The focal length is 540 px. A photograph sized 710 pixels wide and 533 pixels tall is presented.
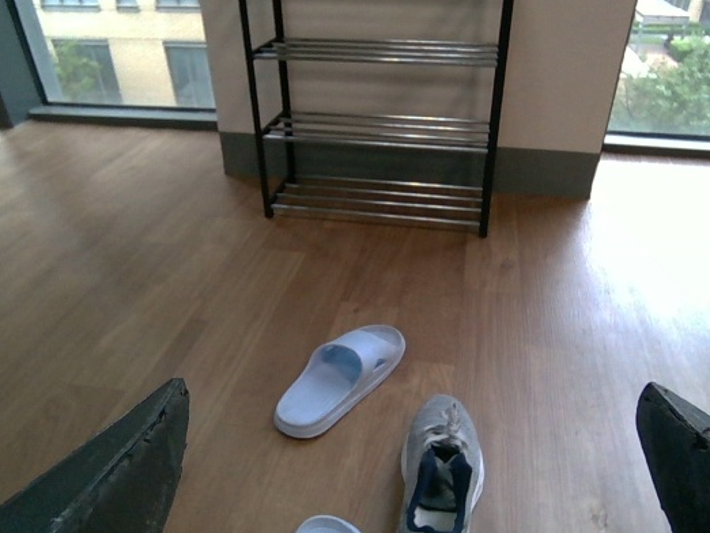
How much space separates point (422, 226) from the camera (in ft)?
4.034

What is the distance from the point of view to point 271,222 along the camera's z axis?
1.248 metres

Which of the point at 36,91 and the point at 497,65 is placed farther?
the point at 36,91

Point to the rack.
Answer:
[377, 93]

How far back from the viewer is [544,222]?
1233mm

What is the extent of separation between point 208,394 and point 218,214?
59.1 centimetres

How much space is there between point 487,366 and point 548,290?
256 millimetres

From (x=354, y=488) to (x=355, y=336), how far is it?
0.216 metres

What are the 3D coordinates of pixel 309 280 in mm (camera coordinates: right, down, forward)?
(-87, 28, 1044)

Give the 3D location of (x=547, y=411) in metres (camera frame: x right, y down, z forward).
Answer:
(0.272, 0.205, 0.754)

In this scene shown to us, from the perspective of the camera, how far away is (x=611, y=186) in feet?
4.561

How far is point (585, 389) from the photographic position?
0.787 m

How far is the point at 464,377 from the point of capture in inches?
32.09

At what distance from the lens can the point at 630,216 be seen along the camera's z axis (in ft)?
4.100

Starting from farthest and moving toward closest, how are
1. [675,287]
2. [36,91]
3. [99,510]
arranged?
[36,91] > [675,287] > [99,510]

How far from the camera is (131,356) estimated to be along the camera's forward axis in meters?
0.866

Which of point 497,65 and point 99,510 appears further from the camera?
point 497,65

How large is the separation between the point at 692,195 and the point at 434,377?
96.8cm
